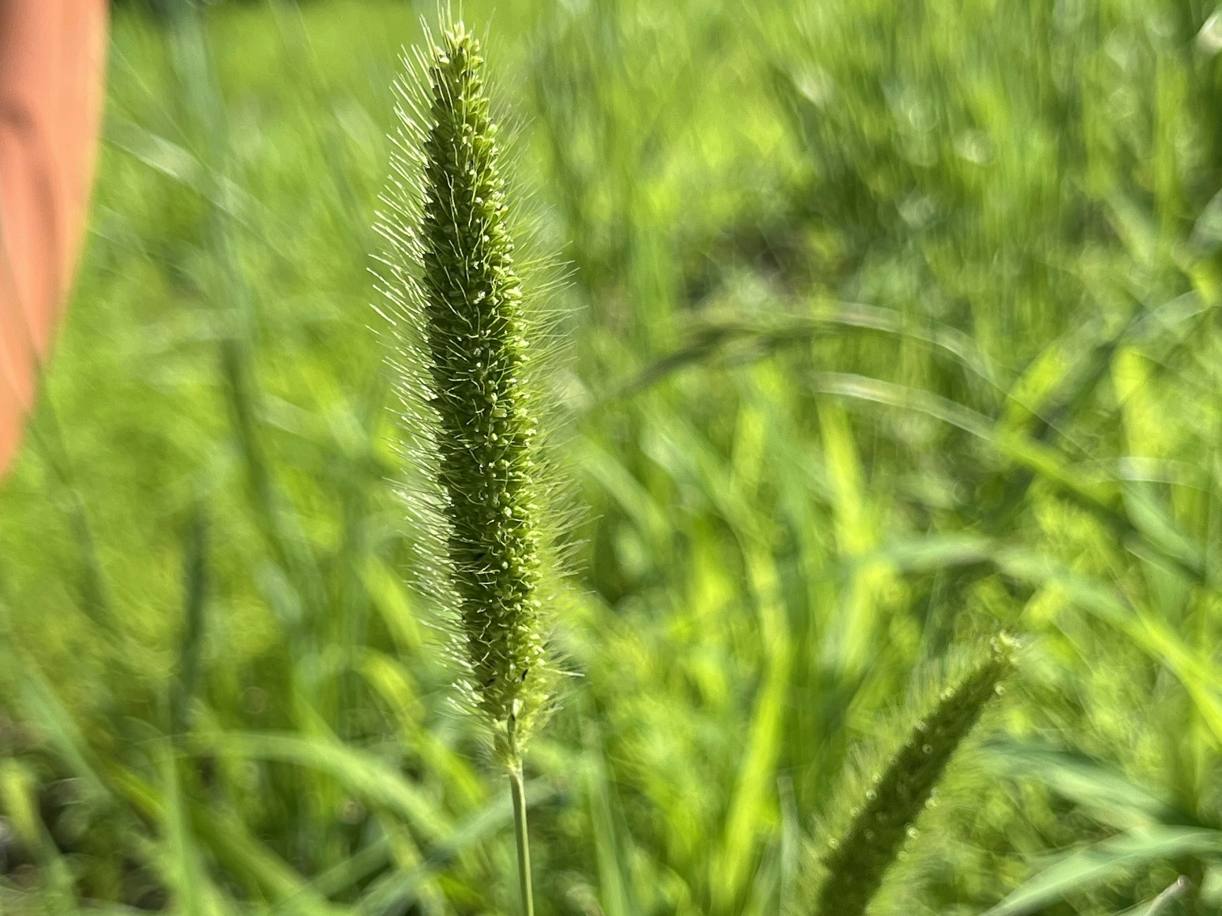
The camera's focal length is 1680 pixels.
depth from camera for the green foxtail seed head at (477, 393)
Estimated at 5.4 in.
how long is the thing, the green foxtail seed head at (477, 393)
It's 2.4 in long.
